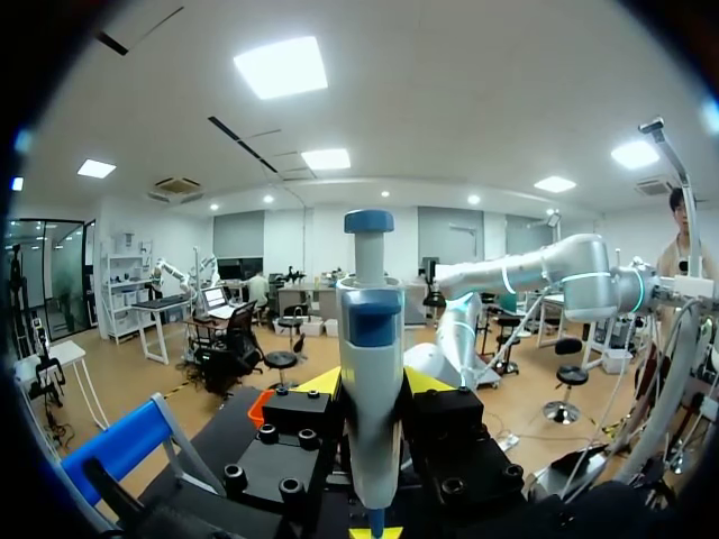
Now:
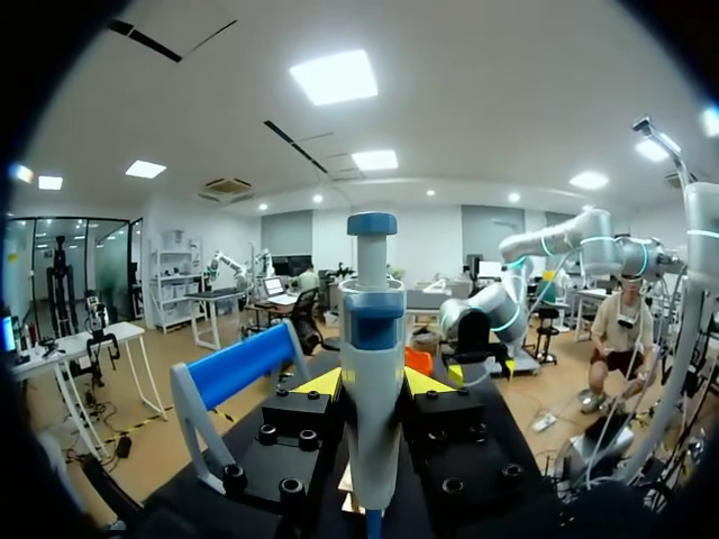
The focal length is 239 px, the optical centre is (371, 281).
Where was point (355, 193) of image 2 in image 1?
[307, 194]
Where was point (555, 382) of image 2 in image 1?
[518, 395]
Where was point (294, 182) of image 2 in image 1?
[244, 182]
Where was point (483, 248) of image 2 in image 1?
[440, 251]
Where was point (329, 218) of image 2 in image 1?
[281, 219]
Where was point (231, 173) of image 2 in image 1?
[180, 173]
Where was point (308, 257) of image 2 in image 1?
[259, 260]
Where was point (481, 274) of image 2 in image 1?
[437, 278]
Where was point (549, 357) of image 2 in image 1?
[510, 367]
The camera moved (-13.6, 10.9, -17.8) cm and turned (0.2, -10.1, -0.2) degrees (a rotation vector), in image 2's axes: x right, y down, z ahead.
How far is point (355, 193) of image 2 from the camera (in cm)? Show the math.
Match in image 1: (307, 194)
Lens distortion: too large to triangulate
Estimated depth ≈ 460.8 cm
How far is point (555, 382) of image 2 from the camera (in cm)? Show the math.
Match in image 1: (518, 395)
Lens distortion: too large to triangulate
Estimated depth ≈ 172.7 cm
